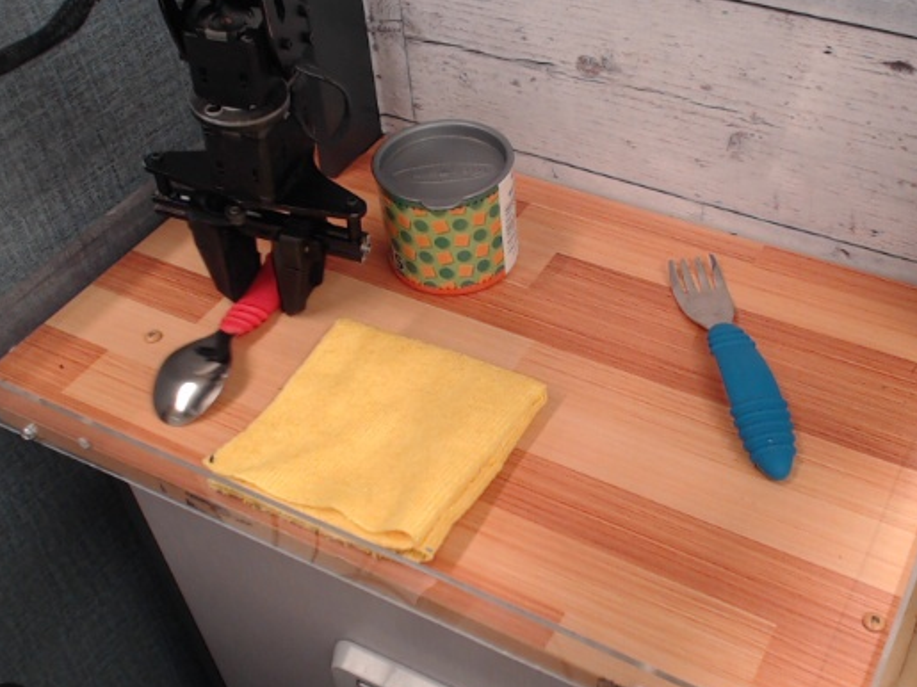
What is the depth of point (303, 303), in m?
0.51
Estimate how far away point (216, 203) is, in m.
0.49
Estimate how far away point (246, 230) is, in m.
0.49
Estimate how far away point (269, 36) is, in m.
0.41
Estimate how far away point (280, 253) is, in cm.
48.3
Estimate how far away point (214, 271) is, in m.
0.51
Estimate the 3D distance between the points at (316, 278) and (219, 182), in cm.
7.4
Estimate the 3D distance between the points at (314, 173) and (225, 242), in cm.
5.4
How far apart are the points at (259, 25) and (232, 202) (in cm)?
8.3
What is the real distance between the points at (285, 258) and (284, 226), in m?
0.01
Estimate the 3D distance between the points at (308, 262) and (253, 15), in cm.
11.2
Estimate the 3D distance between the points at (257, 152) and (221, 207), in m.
0.06
